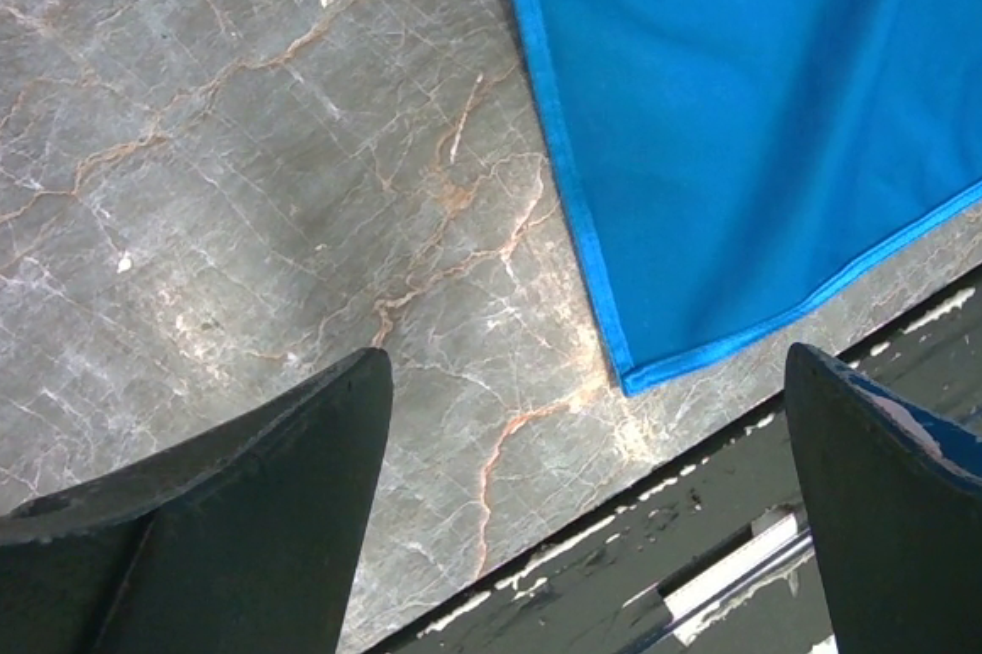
fingertip-to-cloth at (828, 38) lateral offset: 103mm to the right.
the cloth offset from fingertips along pointing direction: 193mm.
